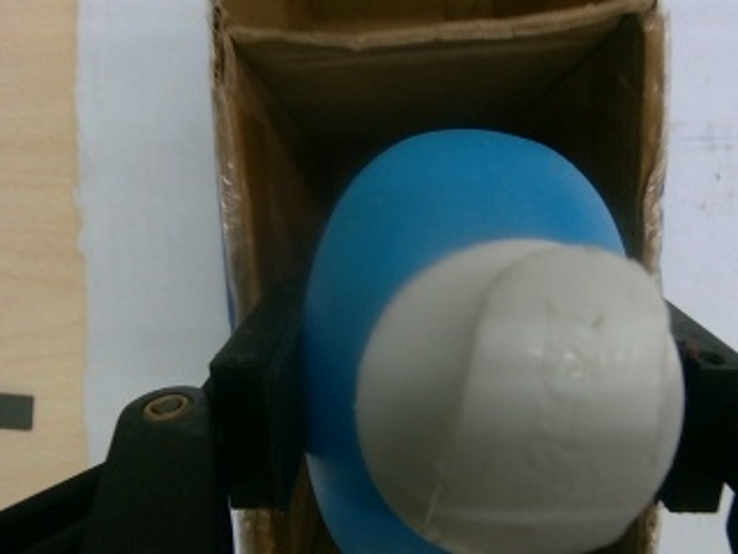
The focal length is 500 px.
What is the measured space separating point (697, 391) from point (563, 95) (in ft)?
0.36

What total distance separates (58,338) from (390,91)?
262mm

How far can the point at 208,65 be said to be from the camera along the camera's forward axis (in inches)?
11.29

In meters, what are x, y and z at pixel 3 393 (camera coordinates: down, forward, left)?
(0.069, 0.313, 0.217)

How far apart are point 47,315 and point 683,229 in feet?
1.21

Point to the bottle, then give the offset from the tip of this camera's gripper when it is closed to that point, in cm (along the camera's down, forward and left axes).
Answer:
[437,231], offset (-1.4, -3.9, 0.8)

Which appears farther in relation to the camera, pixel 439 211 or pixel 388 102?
pixel 388 102

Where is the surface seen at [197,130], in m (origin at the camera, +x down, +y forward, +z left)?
(-0.081, 0.284, 0.094)

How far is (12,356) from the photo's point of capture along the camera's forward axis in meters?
0.31

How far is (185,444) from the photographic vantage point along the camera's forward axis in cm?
6.3

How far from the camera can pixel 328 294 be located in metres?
0.08

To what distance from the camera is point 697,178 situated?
265 millimetres

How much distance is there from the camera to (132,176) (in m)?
0.29

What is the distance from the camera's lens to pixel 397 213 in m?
0.08

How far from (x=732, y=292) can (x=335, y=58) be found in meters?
0.27

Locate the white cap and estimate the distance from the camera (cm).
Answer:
(522,391), 5.6 cm

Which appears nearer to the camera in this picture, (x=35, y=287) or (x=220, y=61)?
(x=220, y=61)

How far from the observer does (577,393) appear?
5.6 cm

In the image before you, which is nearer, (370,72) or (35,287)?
(370,72)
